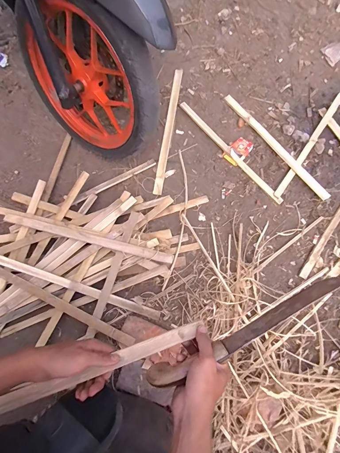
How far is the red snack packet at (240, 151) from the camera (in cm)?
91.6
